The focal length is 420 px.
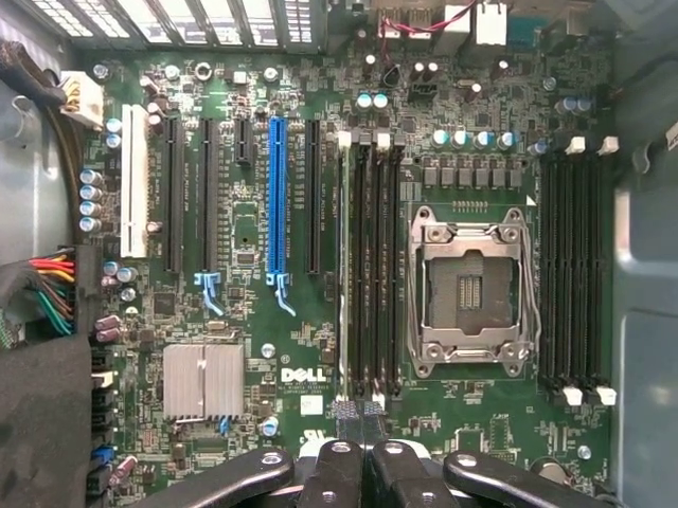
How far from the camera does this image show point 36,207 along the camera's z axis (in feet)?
0.716

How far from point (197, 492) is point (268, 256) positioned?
0.176m

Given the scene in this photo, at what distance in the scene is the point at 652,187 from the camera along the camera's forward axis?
236 millimetres

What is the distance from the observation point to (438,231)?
9.83 inches

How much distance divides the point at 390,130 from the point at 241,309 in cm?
14.1

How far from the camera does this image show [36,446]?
181mm

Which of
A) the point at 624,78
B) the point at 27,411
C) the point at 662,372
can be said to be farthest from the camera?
the point at 624,78

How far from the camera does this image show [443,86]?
256 mm

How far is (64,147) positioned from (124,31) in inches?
2.90

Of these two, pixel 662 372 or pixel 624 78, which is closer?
pixel 662 372

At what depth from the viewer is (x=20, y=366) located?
0.564 feet

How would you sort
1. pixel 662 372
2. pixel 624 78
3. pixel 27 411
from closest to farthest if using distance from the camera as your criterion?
pixel 27 411
pixel 662 372
pixel 624 78

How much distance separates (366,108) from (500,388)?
0.190 m

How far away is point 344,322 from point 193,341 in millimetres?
91

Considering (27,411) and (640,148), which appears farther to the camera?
(640,148)

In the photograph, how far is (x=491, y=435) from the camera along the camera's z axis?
25.7 centimetres

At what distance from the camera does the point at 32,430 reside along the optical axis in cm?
17.8

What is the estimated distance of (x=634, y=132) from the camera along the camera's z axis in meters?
0.245

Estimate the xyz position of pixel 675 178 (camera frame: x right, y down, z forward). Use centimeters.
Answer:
(18.0, -4.3, 22.0)

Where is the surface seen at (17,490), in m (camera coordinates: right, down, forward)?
(-0.133, 0.096, 0.171)

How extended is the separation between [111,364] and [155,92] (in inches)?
6.46

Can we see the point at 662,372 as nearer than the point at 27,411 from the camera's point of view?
No

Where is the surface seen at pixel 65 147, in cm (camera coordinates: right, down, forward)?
(-15.6, -6.4, 23.6)
